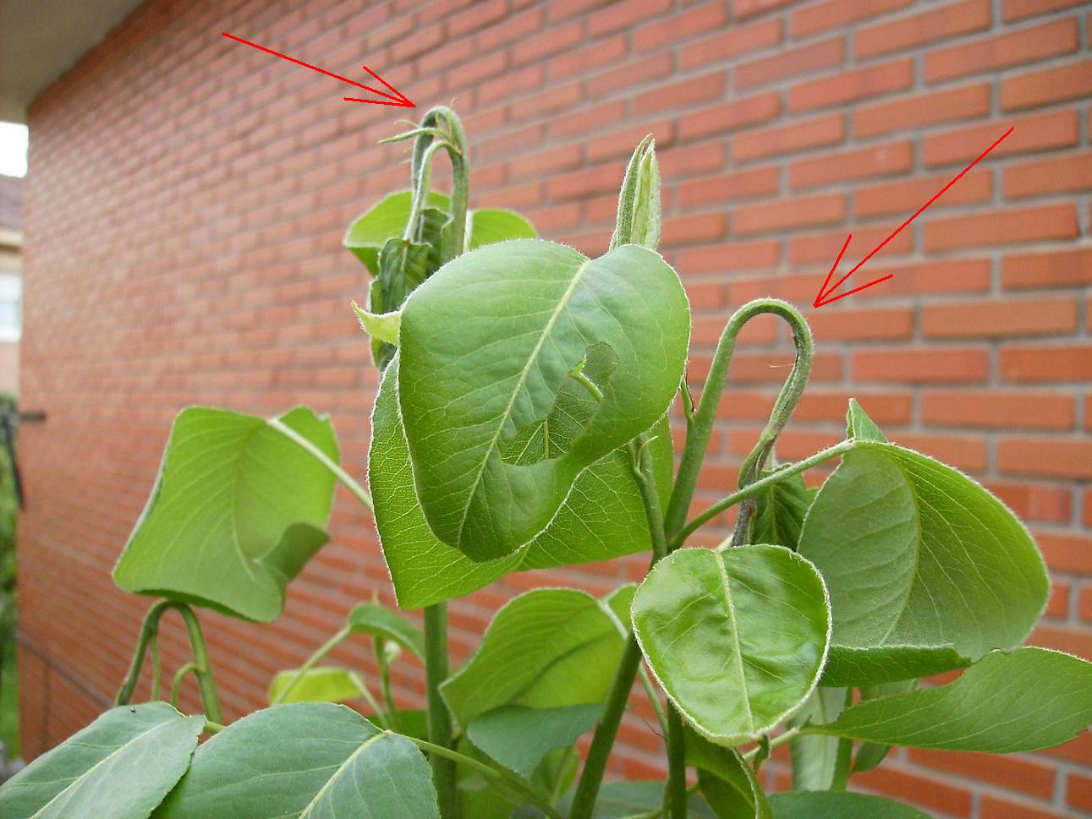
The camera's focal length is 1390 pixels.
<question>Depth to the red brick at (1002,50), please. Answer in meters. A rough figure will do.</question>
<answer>1.8 m.</answer>
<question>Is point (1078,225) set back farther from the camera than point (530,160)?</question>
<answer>No.</answer>
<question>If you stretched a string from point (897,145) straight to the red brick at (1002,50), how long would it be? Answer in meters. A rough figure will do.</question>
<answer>0.2 m.</answer>
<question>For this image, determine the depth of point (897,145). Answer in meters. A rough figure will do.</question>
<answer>1.9 m.</answer>
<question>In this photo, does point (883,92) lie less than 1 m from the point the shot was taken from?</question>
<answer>No.</answer>
